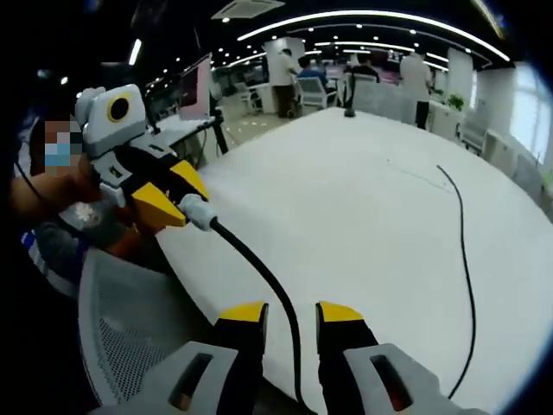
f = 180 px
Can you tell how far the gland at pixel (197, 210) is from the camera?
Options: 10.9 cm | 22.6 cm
10.9 cm
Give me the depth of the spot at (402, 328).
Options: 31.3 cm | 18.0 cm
18.0 cm
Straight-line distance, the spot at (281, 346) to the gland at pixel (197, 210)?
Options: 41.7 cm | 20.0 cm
20.0 cm
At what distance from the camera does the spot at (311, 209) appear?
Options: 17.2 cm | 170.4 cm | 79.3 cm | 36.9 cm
36.9 cm
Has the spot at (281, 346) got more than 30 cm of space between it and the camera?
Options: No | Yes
No
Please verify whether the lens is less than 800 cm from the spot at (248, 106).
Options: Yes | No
Yes
